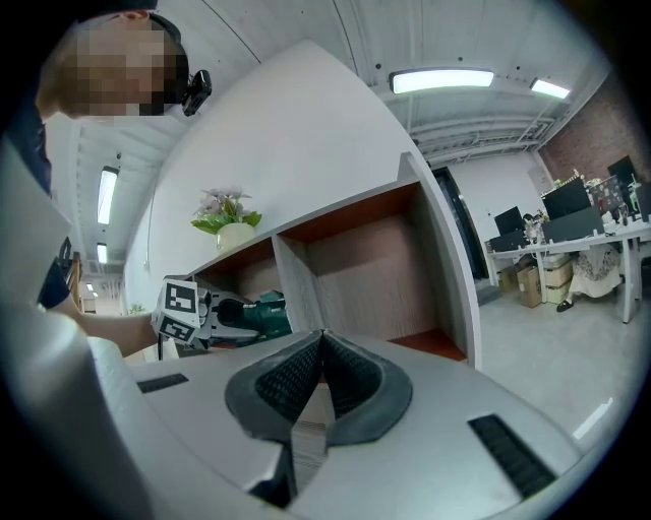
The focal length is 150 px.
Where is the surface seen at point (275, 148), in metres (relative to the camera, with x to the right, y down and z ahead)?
(-0.176, -0.375, 0.453)

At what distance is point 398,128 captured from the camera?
0.328 m

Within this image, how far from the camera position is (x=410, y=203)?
0.264 metres

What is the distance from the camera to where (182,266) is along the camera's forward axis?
61.5 centimetres

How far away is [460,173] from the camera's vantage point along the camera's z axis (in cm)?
244.1

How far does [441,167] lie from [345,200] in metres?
3.933

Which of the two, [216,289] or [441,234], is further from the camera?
[216,289]

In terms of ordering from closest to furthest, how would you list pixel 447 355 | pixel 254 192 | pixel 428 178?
pixel 447 355 < pixel 428 178 < pixel 254 192

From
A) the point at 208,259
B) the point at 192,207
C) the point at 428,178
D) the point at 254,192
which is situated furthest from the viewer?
the point at 192,207

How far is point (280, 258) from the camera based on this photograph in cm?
25.5

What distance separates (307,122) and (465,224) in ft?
11.695

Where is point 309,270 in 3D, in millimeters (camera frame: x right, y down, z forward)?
(-37, 31, 347)

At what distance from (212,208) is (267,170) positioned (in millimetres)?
232

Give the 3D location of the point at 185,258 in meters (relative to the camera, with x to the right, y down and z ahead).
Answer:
(-0.695, 0.007, 0.605)

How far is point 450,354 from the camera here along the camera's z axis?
17.5 cm

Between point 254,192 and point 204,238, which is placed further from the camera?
point 204,238

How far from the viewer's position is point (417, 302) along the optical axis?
0.956 ft

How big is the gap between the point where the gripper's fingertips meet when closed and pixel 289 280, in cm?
16.1

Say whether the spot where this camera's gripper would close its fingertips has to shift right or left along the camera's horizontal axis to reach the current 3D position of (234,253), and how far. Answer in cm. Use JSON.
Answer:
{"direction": "left", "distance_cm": 18.7}

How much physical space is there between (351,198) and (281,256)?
0.148 m

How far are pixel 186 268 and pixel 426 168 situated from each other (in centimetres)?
100.2

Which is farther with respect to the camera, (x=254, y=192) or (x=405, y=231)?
(x=254, y=192)

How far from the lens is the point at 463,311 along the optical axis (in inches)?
6.41

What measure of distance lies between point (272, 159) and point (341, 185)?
27.8cm

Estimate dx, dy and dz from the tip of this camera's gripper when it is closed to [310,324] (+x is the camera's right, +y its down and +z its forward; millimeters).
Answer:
(-22, 76, 173)

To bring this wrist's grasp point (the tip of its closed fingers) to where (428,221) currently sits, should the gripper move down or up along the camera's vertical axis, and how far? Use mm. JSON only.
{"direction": "up", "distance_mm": 108}

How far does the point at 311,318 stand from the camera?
0.293m
